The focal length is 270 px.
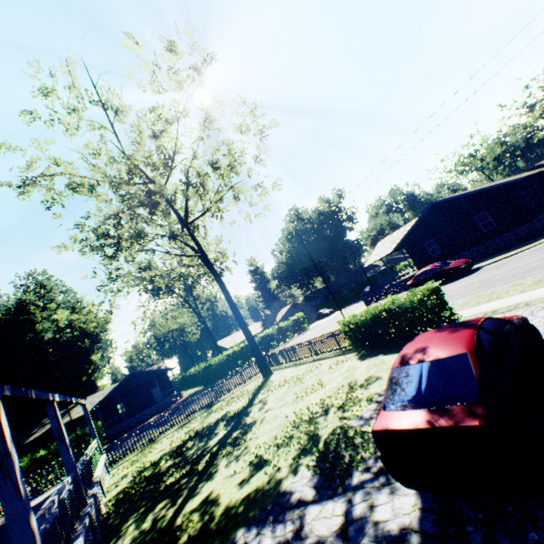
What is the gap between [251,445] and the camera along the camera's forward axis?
908 cm

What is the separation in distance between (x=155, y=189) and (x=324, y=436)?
17.8m

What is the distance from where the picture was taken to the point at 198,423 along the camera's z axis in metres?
16.8

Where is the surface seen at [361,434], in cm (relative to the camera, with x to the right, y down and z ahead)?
(206, 373, 624)

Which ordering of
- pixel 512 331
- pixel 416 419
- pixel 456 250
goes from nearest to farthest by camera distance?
1. pixel 416 419
2. pixel 512 331
3. pixel 456 250

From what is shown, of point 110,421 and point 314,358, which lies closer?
point 314,358

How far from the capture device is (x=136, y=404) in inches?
1649

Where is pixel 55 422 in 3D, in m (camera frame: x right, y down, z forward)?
(-6.52, 4.55, 8.20)

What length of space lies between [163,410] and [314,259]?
52.9 m

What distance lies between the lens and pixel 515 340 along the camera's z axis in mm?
4684

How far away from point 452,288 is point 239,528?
18.0 m

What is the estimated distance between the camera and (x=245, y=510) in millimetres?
5781

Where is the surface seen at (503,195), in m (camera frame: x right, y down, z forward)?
(19.16, -6.36, 22.50)

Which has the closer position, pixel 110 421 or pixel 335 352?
pixel 335 352

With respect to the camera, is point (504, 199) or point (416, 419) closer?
point (416, 419)

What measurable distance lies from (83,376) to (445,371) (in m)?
71.1

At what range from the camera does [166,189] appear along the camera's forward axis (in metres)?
20.2

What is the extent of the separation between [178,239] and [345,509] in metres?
23.8

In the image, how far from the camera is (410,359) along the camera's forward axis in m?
4.66

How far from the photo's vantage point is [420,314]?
1062 centimetres

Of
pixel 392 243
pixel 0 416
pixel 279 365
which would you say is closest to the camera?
pixel 0 416

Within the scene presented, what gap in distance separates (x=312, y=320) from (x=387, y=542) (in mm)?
58073

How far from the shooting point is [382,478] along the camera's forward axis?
15.4 feet
